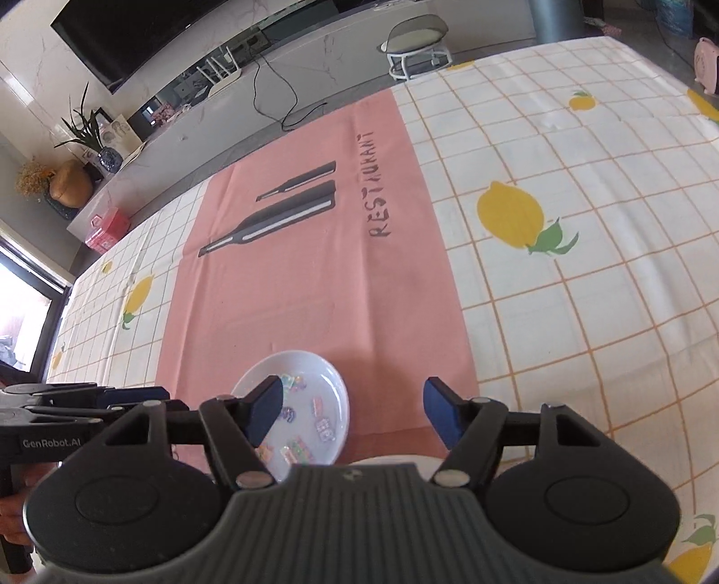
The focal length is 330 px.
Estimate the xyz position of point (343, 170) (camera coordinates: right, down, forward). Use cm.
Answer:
(-1.1, -13.4, 32.3)

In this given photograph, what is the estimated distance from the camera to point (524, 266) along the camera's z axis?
0.198 metres

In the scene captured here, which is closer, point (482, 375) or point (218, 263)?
point (482, 375)

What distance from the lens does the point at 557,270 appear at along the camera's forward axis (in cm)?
18.6

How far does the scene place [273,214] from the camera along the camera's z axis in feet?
1.092

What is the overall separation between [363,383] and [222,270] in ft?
0.665

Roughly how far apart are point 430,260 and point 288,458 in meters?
0.162

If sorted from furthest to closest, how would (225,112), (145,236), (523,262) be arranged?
(225,112) > (145,236) > (523,262)

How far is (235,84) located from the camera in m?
1.263

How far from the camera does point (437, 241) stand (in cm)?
23.5

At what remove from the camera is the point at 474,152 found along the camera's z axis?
0.862 ft

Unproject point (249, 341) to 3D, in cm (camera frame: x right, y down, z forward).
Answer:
(-8.5, 3.1, 26.3)

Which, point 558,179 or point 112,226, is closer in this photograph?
point 558,179

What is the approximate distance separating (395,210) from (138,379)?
31.7 cm

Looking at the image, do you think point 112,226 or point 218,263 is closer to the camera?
point 218,263

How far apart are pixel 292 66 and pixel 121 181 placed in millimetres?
1227

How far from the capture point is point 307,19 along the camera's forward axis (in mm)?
1212

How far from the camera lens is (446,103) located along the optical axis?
0.317 metres

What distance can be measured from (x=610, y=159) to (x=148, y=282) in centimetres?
53.3

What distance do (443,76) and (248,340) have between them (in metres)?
0.391

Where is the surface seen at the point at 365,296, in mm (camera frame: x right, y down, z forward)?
(8, -4, 238)

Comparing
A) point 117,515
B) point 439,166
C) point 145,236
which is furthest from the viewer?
point 145,236

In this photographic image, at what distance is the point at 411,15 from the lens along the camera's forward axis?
103.1 centimetres
